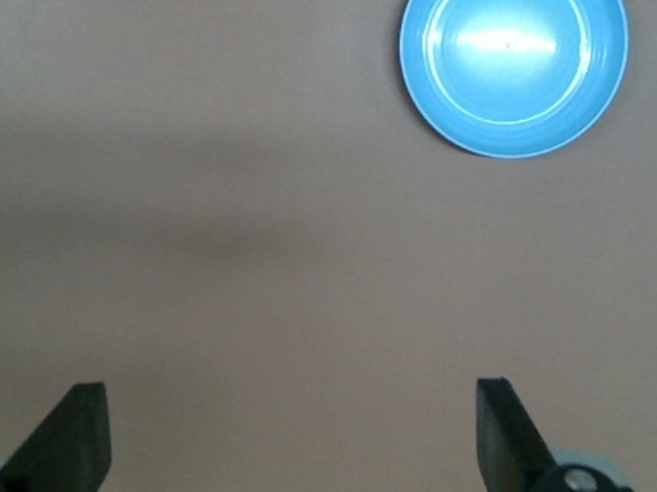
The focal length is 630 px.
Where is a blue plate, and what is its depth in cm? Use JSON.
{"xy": [513, 33], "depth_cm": 55.5}
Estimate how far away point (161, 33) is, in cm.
56.9
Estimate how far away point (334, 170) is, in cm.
58.1
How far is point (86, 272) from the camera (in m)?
0.601
